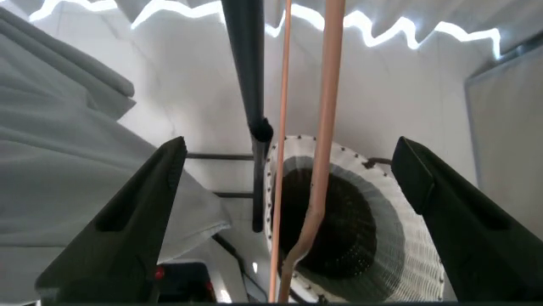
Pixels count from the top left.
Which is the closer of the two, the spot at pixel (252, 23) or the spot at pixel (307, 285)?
spot at pixel (252, 23)
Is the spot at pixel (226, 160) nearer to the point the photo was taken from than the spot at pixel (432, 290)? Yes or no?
No.
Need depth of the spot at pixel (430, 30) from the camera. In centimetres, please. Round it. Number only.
113
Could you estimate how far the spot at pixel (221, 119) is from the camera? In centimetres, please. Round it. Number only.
109
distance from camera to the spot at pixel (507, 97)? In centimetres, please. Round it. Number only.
99
